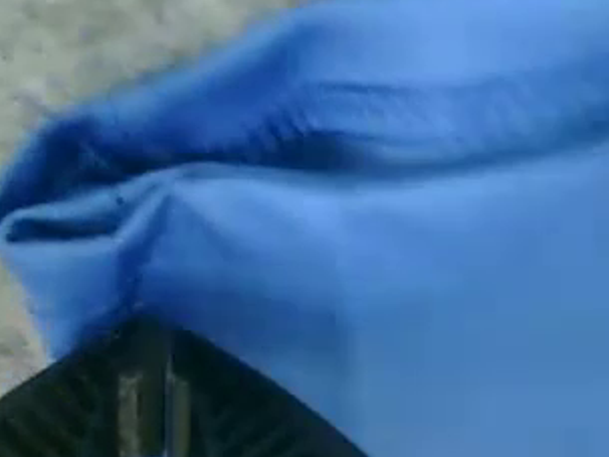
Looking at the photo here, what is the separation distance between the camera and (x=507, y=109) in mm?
113

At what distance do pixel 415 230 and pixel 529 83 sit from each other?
24mm

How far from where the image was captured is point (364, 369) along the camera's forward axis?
0.139 m

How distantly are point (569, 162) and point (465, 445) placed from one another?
55 millimetres

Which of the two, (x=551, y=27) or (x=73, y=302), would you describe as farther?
(x=73, y=302)

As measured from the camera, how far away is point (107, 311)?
5.12 inches

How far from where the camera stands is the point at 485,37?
0.106 meters

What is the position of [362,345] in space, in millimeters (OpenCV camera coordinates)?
(9, 17, 136)

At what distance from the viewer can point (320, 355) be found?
0.138 metres

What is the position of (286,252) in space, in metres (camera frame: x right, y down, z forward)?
(-0.003, 0.003, 0.126)

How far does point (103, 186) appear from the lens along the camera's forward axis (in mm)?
120

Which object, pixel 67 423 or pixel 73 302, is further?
pixel 73 302

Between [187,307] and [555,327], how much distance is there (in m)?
0.053

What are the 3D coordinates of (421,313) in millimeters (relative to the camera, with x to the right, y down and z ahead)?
(17, 12, 132)

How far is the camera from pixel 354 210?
120 millimetres

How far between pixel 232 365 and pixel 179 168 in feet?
0.091

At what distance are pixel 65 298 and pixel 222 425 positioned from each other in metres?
0.032

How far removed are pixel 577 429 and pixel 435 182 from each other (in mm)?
53

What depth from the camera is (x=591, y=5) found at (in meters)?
0.103

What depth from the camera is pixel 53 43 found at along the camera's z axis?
0.373 feet
